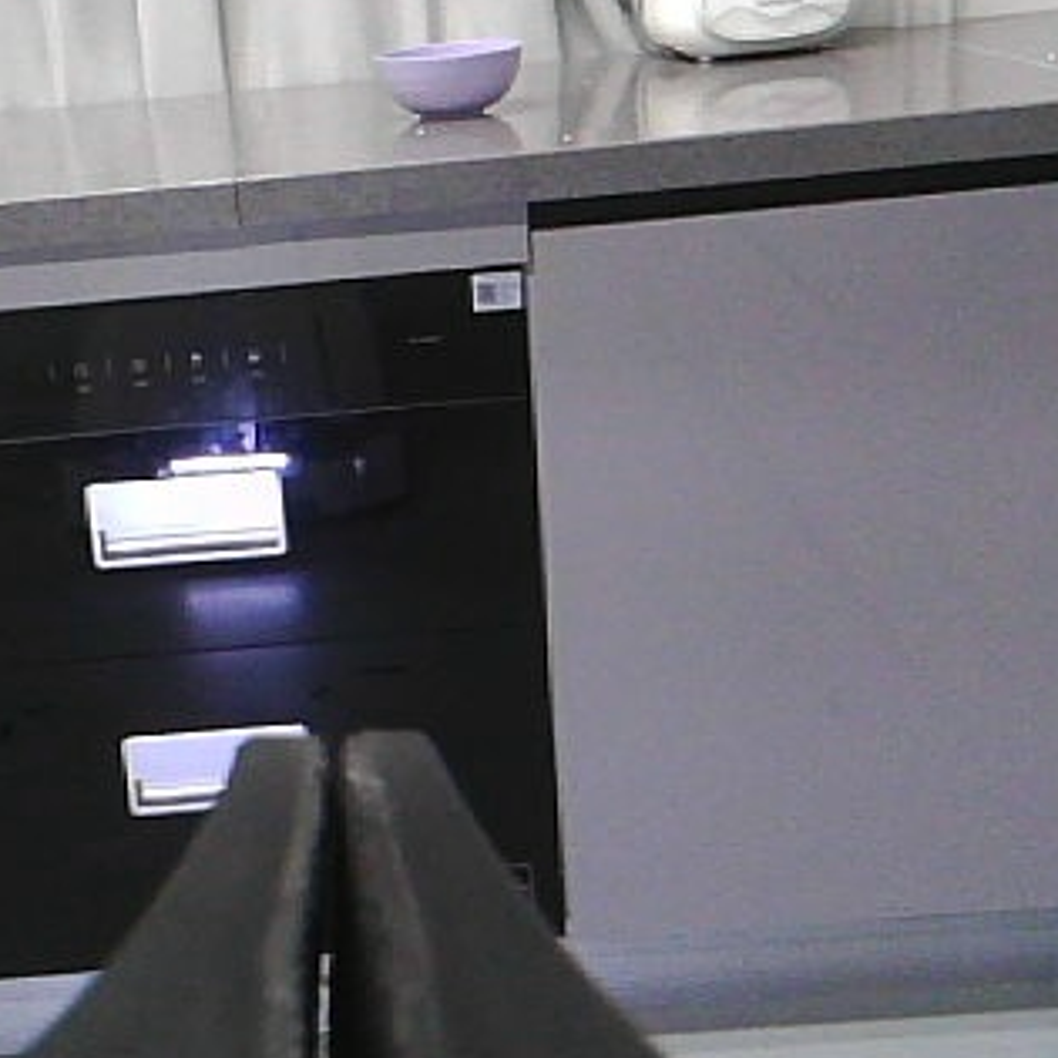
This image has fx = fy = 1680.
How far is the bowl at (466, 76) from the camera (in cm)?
149.5
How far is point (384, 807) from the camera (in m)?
0.104
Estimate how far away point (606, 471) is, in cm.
139.1
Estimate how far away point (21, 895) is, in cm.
154.1
